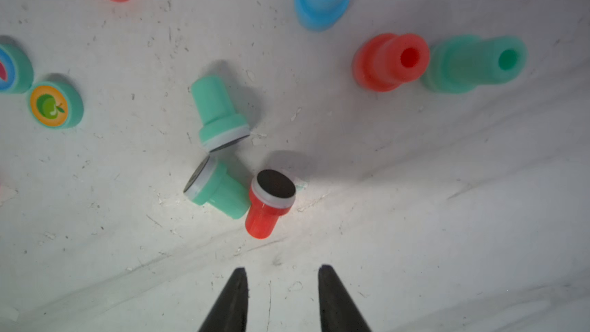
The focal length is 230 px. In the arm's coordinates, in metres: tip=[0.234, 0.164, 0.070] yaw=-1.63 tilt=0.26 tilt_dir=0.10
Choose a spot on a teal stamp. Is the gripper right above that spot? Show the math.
Teal stamp: pixel (218, 189)
Where the gripper would land: (286, 211)
Error right in the image ≈ -0.037 m
Error up in the image ≈ 0.023 m
Image right, in the arm's axes = (cos(yaw), sin(yaw)) = (cos(-1.63), sin(-1.63)) = (-0.059, -0.998)
Image up, in the arm's axes = (-sin(yaw), cos(yaw)) = (0.998, -0.059)
Move = error right · image right + error up · image up = -0.037 · (-0.059, -0.998) + 0.023 · (0.998, -0.059) = (0.025, 0.036) m
Target = tip + move = (0.234, 0.164) + (0.025, 0.036) = (0.259, 0.200) m
Length of the move = √(0.025² + 0.036²) = 0.044 m
Lined up (within 0.02 m)? 0.044 ≥ 0.02, so no
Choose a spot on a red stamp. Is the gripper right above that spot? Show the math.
Red stamp: pixel (268, 203)
Where the gripper would land: (286, 211)
Error right in the image ≈ -0.010 m
Error up in the image ≈ 0.016 m
Image right, in the arm's axes = (cos(yaw), sin(yaw)) = (cos(-1.63), sin(-1.63)) = (-0.059, -0.998)
Image up, in the arm's axes = (-sin(yaw), cos(yaw)) = (0.998, -0.059)
Move = error right · image right + error up · image up = -0.010 · (-0.059, -0.998) + 0.016 · (0.998, -0.059) = (0.017, 0.009) m
Target = tip + move = (0.234, 0.164) + (0.017, 0.009) = (0.251, 0.173) m
Length of the move = √(0.017² + 0.009²) = 0.019 m
Lined up (within 0.02 m)? 0.019 < 0.02, so yes
